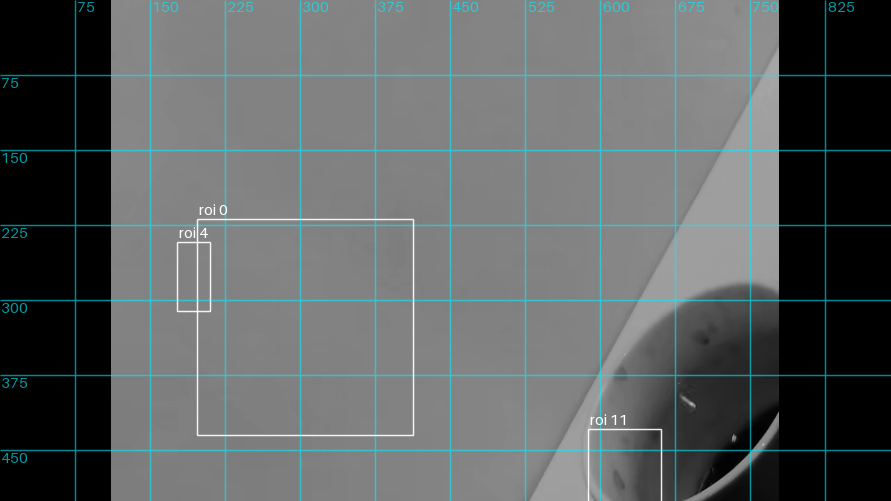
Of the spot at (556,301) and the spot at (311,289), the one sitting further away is the spot at (556,301).
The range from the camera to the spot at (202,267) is 33.7 centimetres.
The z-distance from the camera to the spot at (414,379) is 37.6 centimetres.
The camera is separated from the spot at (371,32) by 37.9 centimetres.
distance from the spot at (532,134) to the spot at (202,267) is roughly 22.0 centimetres
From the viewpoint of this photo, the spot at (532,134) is 41.7 centimetres away.
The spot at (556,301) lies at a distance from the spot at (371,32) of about 20.4 centimetres.
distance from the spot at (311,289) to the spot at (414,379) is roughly 8.1 centimetres
